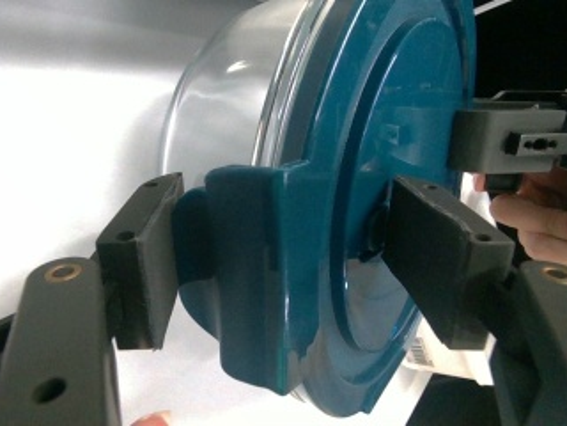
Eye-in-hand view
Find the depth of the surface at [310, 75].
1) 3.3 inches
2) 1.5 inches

1

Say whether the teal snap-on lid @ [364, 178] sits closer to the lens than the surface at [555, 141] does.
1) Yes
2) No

1

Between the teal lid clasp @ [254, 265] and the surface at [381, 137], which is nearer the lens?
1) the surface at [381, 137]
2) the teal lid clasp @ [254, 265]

2

